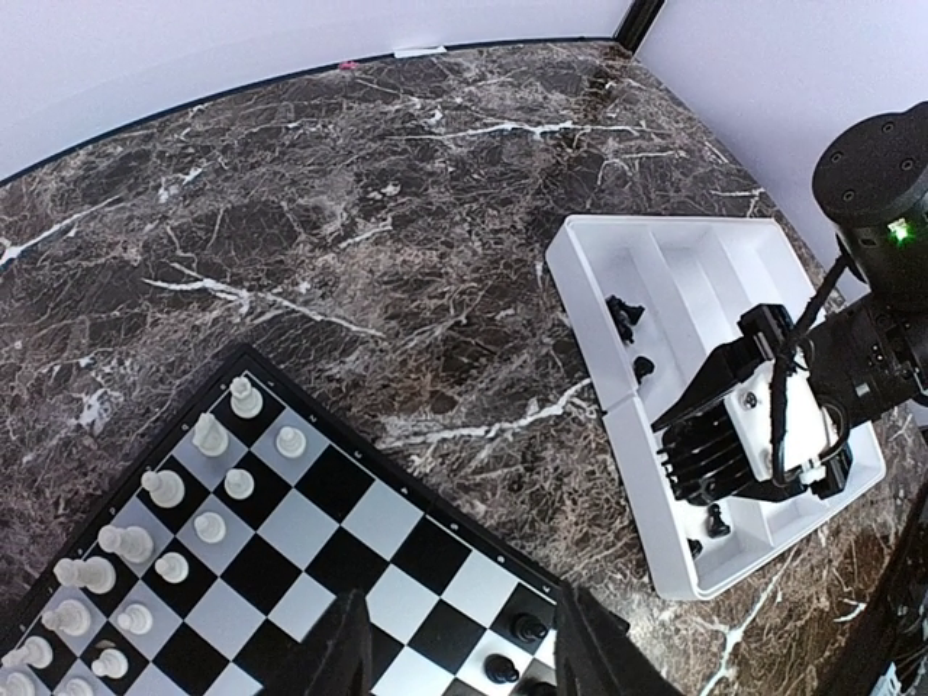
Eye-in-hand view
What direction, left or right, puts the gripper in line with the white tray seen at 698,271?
That's right.

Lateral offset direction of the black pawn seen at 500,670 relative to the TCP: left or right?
Should be right.

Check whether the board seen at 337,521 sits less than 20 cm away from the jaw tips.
yes

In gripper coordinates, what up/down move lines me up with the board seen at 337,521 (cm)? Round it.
Shift 9 cm down.

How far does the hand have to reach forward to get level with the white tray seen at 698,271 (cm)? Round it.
The white tray seen at 698,271: 34 cm.

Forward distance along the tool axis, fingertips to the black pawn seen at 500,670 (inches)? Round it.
3 in in the pointing direction.

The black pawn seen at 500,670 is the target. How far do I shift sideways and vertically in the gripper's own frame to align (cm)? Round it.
Move 2 cm right and 16 cm down.

